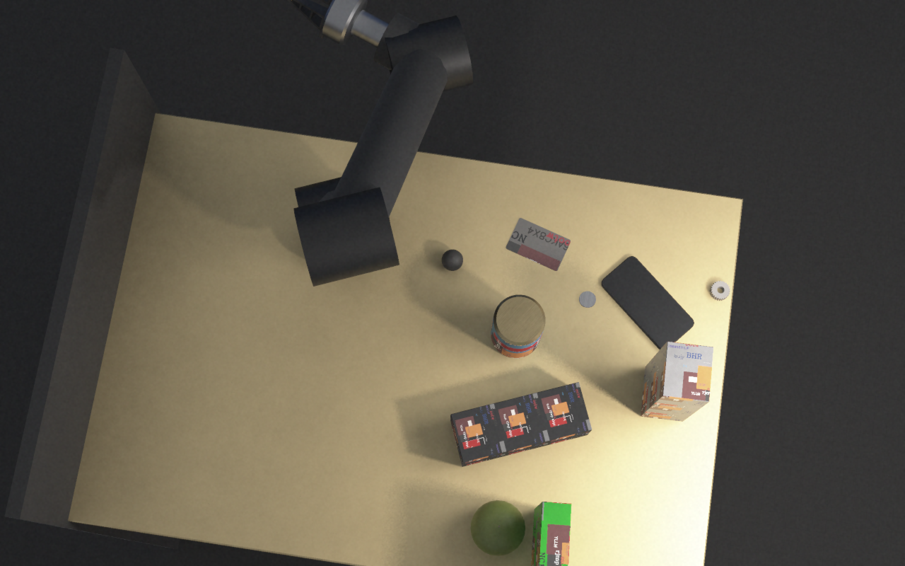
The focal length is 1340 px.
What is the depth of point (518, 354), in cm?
196.4
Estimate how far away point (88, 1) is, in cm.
302.8
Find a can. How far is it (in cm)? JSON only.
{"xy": [517, 326], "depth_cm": 189.5}
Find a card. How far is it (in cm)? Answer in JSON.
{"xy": [538, 244], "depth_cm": 203.6}
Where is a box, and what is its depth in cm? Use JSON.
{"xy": [520, 424], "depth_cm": 190.7}
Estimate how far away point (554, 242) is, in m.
2.04
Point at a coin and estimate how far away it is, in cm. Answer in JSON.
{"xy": [587, 299], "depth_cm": 201.6}
